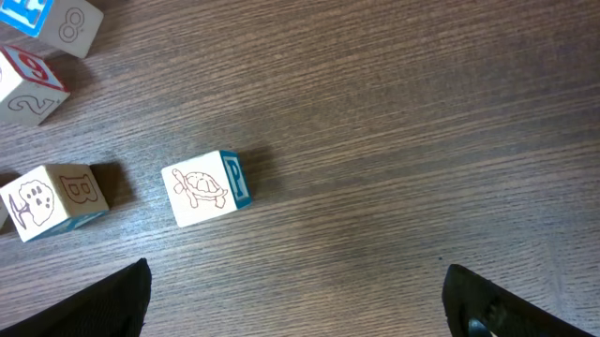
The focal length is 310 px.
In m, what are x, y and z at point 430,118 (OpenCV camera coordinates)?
(0.071, -0.026, 0.162)

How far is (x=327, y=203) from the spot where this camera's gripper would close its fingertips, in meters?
0.076

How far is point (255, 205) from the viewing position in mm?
171

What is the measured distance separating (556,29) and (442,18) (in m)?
0.057

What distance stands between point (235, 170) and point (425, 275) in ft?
0.376

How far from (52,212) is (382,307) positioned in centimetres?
17.6

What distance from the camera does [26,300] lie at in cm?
18.4

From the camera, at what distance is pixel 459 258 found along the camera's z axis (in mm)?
160

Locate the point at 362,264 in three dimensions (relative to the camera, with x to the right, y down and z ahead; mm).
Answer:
(35, 53, 165)

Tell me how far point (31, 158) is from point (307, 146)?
0.168 metres

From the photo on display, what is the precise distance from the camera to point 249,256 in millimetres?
171

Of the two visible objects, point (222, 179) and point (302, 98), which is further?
point (302, 98)

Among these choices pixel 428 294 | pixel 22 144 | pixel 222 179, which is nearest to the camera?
pixel 222 179

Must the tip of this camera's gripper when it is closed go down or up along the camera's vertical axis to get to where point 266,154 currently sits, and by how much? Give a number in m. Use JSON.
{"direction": "up", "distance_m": 0.042}

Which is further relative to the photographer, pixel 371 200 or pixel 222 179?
pixel 371 200

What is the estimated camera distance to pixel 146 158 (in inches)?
6.95

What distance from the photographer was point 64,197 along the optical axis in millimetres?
152

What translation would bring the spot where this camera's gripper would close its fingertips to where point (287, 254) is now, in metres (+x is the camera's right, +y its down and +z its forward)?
(-0.005, 0.013, 0.074)

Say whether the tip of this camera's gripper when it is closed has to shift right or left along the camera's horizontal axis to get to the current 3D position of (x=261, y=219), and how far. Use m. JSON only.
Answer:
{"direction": "left", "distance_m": 0.020}

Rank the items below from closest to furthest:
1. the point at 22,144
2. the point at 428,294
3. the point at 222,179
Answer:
1. the point at 222,179
2. the point at 428,294
3. the point at 22,144

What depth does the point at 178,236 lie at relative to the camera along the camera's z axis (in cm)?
17.5

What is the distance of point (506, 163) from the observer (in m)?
0.158

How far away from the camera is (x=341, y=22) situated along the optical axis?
0.166 m

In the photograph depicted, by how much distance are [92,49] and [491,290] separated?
224 millimetres

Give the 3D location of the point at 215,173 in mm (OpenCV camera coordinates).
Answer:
(-38, 3, 141)

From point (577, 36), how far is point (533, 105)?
0.132ft
